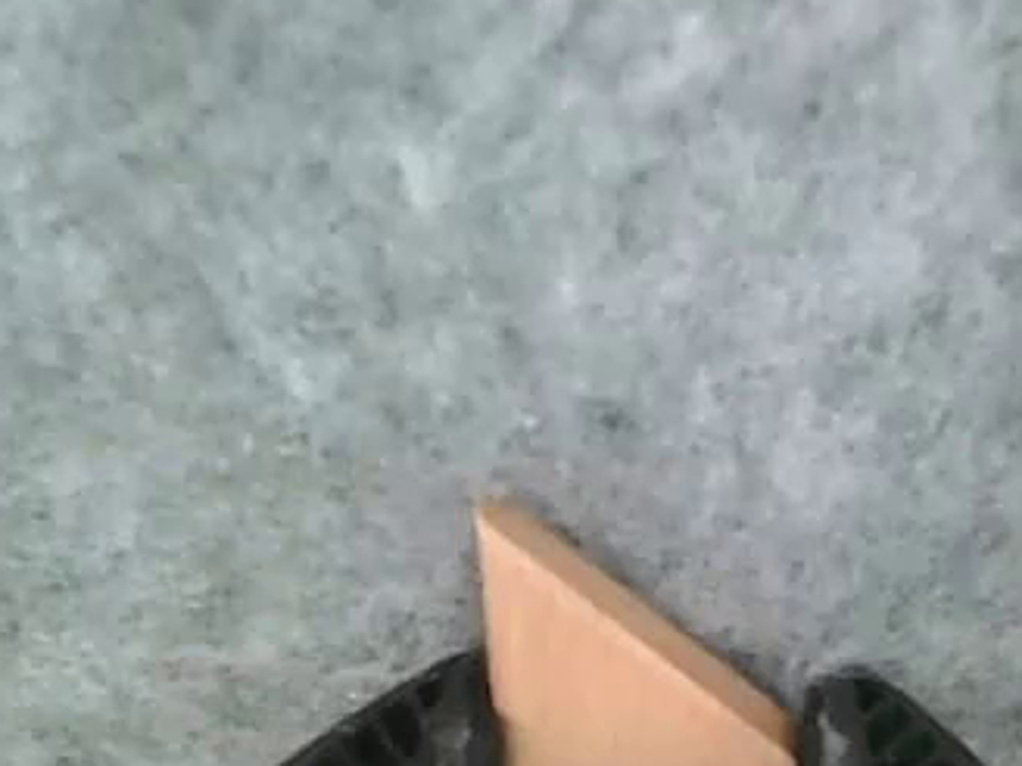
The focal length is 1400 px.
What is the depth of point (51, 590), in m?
0.118
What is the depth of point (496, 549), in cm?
10.9
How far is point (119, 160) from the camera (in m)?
0.102
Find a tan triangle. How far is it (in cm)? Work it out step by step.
Pixel: (590, 727)
Opposite edges: (502, 753), (793, 721)
Size in the image = sqrt((793 - 502)**2 + (753 - 721)**2) = 293 px
Real size ~ 2.4 cm
Depth = focal length * real size / size in the image = 1400 * 2.4 / 293 = 11.5 cm
